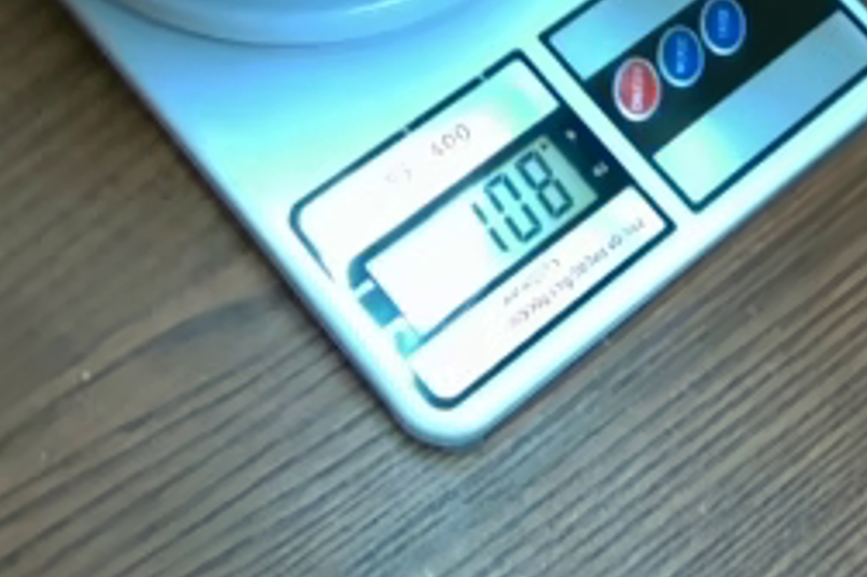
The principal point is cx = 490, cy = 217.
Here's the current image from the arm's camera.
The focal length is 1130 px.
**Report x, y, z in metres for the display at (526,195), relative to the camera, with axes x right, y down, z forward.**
0.009, -0.005, 0.250

